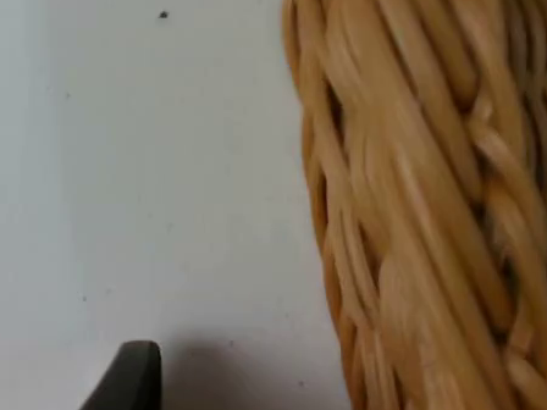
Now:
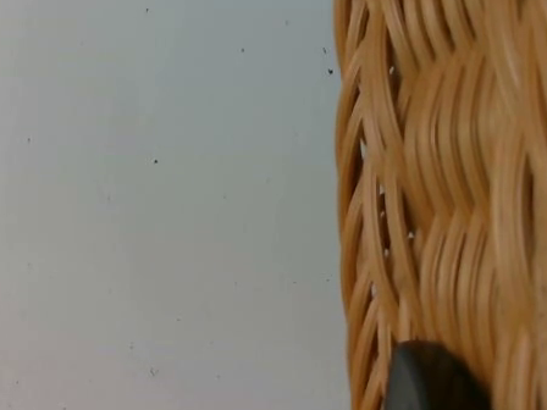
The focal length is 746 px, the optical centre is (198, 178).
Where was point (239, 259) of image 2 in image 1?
hidden
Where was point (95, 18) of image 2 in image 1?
out of view
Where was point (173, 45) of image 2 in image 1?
out of view
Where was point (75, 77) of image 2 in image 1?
out of view
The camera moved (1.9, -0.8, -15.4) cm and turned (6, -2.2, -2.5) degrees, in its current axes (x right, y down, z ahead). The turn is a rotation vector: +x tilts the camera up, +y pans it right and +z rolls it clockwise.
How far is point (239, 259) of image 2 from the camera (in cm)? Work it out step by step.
Same point in image 1: hidden, so can't triangulate
Depth ~ 31.1 cm
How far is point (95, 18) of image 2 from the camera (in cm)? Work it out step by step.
Same point in image 1: out of view, so can't triangulate
Depth ~ 31.3 cm
